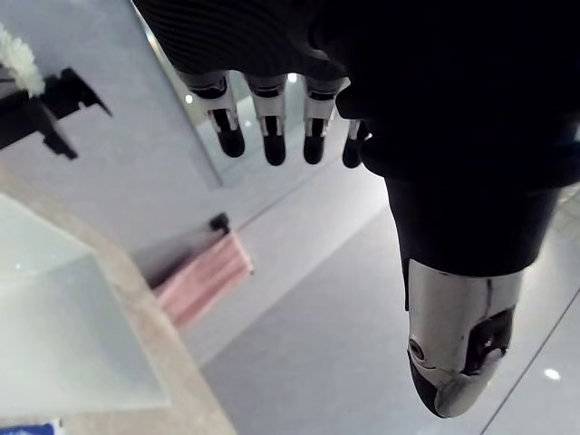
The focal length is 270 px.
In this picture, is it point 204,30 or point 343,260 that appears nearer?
point 204,30

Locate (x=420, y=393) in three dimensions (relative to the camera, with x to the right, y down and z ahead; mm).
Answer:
(48, 66, 108)

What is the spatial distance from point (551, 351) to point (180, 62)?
149.7 centimetres

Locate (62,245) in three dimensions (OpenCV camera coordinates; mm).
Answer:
(-334, 29, 393)

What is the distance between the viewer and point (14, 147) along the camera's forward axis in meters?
0.390

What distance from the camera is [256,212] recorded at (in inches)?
32.37

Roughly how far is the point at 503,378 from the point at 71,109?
1.486 metres

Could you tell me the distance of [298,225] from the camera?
98.6 cm

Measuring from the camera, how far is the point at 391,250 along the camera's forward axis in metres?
1.240

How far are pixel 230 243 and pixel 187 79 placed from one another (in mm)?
741

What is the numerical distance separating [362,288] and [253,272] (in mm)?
541

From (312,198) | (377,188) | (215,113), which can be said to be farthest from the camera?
(377,188)

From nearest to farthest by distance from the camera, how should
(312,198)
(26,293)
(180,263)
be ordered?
1. (26,293)
2. (180,263)
3. (312,198)

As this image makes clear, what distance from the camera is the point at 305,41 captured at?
66 millimetres

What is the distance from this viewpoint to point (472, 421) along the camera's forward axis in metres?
1.061

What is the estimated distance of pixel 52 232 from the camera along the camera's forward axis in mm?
375

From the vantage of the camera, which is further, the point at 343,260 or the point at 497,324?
the point at 343,260

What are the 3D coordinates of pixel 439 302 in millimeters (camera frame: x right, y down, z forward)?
(38, 21, 75)

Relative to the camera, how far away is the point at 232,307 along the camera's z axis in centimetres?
100.5

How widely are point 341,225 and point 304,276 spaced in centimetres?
28.6

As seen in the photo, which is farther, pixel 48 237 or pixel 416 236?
pixel 48 237

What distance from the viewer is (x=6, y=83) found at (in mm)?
289

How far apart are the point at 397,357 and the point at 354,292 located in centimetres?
31.1
